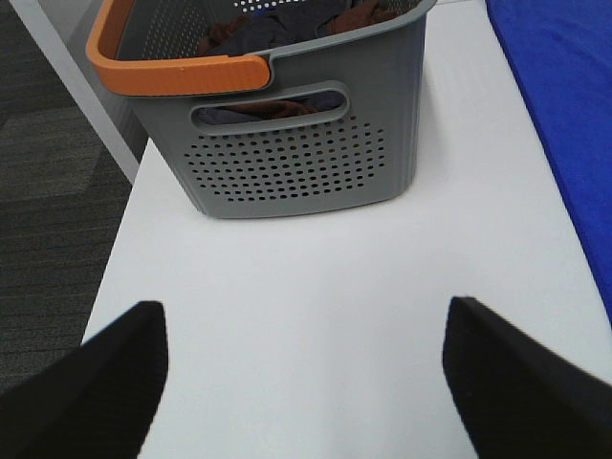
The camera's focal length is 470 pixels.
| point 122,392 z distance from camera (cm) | 9.4 |
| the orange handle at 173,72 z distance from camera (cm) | 32.1 |
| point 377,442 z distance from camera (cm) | 33.0 |
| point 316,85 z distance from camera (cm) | 33.3 |
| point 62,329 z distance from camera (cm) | 127.2 |
